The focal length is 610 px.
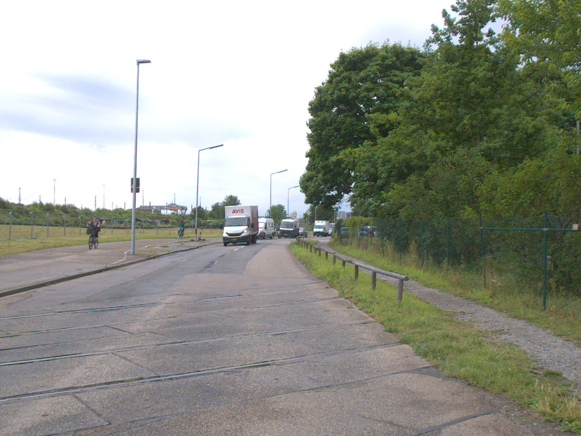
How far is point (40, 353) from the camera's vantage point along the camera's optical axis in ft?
23.7

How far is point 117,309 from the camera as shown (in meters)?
10.9

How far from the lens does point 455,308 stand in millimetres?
11745

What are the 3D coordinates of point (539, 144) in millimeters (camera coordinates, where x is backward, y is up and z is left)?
(-23395, 2641, -9350)

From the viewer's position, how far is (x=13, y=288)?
1330 centimetres

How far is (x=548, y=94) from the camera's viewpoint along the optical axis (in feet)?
49.1

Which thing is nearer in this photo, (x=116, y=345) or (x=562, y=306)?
(x=116, y=345)

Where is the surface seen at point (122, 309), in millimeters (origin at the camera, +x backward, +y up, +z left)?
(-10996, -1576, 3039)

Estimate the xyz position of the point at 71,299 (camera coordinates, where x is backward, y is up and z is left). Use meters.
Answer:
(-12.16, -1.55, 4.39)

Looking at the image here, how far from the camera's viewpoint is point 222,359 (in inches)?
276

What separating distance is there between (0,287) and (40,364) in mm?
7659

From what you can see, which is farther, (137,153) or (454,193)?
(137,153)

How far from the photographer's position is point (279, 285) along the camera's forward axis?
1602cm

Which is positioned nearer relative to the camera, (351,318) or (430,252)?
(351,318)

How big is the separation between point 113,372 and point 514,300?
874 centimetres

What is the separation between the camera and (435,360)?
22.9 ft

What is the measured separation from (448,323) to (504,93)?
60.0 ft

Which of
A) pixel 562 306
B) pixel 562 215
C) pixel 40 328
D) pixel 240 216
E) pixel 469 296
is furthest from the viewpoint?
pixel 240 216

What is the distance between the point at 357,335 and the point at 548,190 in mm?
9980

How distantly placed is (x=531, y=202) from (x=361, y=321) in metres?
8.03

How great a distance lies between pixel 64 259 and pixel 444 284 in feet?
47.6

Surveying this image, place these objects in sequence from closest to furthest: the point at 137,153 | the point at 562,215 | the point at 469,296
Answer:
the point at 469,296 < the point at 562,215 < the point at 137,153

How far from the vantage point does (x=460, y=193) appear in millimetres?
21182
